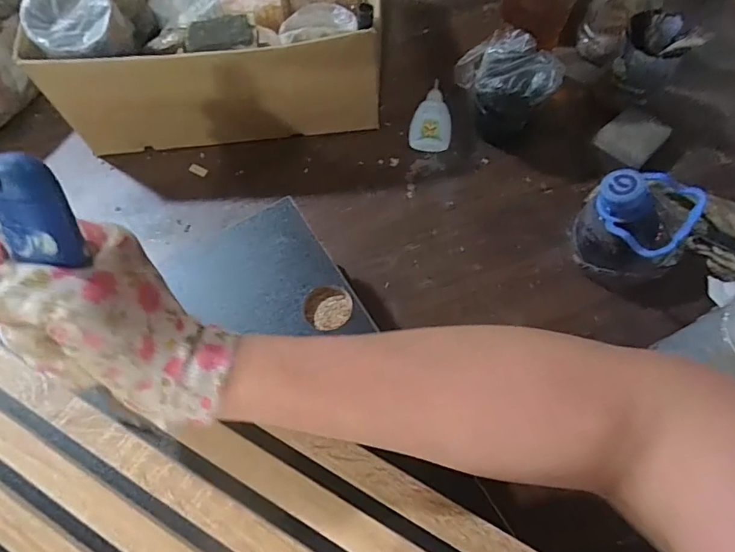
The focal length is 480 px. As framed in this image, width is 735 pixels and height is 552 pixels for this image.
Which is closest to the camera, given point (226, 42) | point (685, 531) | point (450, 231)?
point (685, 531)

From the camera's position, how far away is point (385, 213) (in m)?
0.480

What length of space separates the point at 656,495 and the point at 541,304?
24.3 centimetres

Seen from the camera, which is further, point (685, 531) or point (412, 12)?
point (412, 12)

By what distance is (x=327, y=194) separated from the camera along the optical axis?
0.488 m

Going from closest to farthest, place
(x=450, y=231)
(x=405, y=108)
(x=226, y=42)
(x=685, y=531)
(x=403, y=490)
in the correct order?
(x=685, y=531) → (x=403, y=490) → (x=226, y=42) → (x=450, y=231) → (x=405, y=108)

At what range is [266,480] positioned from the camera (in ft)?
0.924

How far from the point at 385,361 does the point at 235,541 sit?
13.8 centimetres

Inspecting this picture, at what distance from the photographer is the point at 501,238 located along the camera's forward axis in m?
0.463

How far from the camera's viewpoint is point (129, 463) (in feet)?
0.947

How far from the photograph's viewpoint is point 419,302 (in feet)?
1.407

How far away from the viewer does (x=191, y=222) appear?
47.9 cm

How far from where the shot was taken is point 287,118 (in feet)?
1.586

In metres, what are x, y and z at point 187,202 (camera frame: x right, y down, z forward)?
(-0.184, -0.076, 0.493)

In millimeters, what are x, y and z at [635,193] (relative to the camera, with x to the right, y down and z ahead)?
(204, -63, 367)

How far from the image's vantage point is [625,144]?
46.1 cm

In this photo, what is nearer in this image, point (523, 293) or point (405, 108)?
point (523, 293)

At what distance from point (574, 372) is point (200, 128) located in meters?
0.416

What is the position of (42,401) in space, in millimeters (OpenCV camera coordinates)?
(-206, 80, 306)

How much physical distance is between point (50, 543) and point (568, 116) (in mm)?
584

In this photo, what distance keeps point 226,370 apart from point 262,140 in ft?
1.144

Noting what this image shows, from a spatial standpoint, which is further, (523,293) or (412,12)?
(412,12)

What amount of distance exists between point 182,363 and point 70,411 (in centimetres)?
14.2
